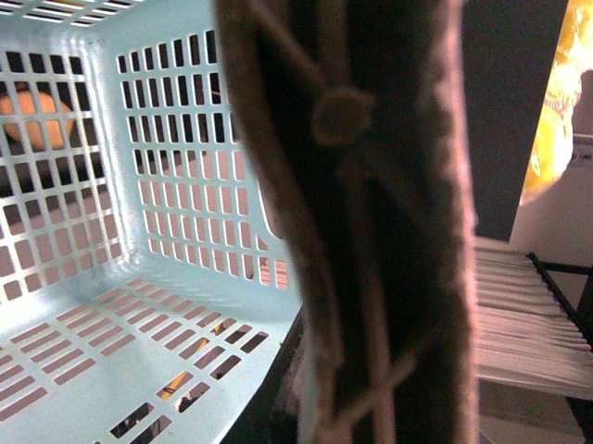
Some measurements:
Input: Quick one: depth of pixel (215, 385) (millimeters)? Leave out the unit.
Output: 228
Input: Please report the distance between the lens and the orange fruit at (38, 136). [millimeters] Leave out the unit.
Output: 274
Input: which of pixel (77, 191) and pixel (14, 131) does the camera see from farther away
Output: pixel (77, 191)
Input: Estimate the camera's range to pixel (187, 252). [millimeters] Leave out the unit.
Output: 337
Input: What's the distance from my viewpoint to pixel (216, 277) (millimeters)? Leave out the unit.
Output: 326
